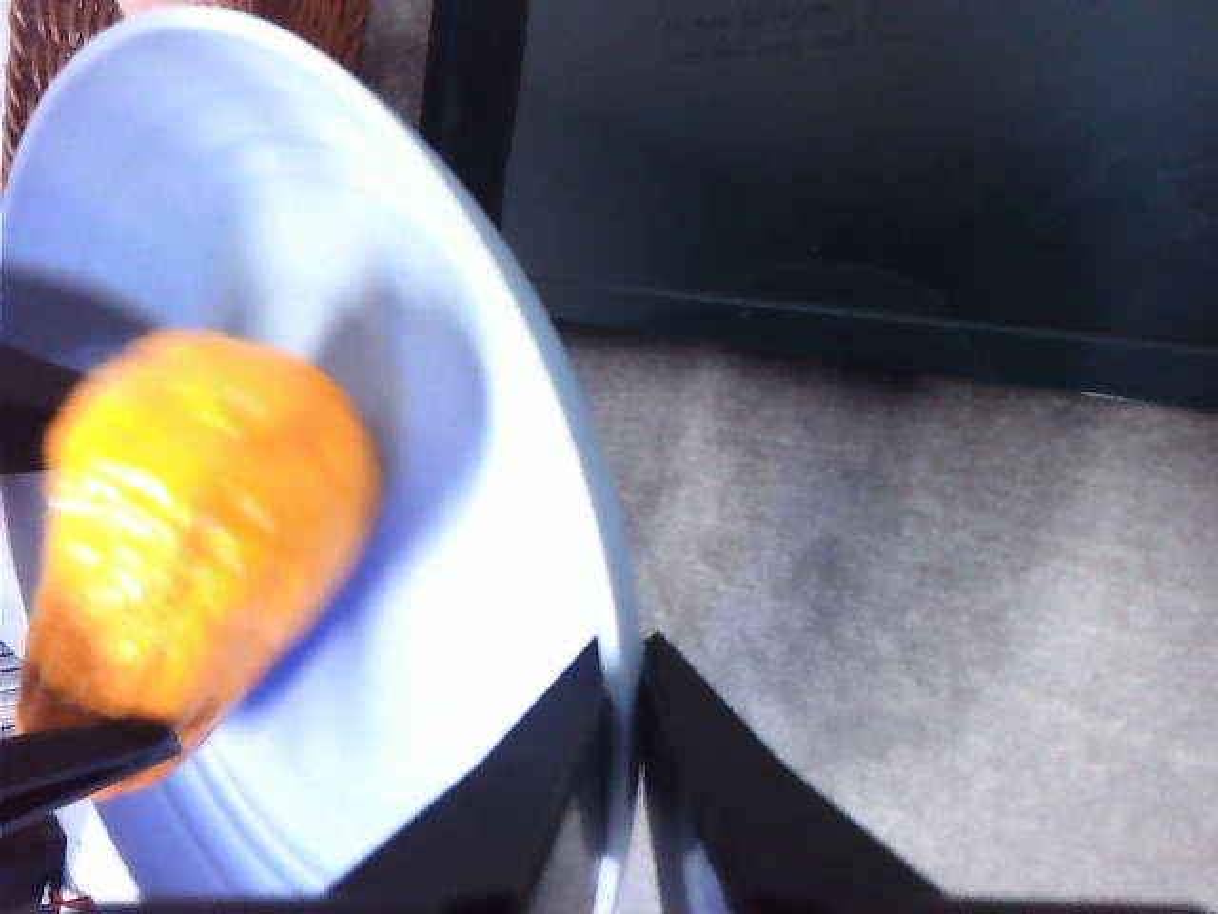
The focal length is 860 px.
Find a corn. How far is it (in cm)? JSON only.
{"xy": [193, 534], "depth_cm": 12.5}
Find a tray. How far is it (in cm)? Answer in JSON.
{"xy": [859, 172], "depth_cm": 18.3}
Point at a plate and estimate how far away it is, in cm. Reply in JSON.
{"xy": [493, 570], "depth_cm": 13.2}
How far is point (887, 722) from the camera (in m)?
0.180
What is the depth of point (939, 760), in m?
0.173
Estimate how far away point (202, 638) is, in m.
0.130
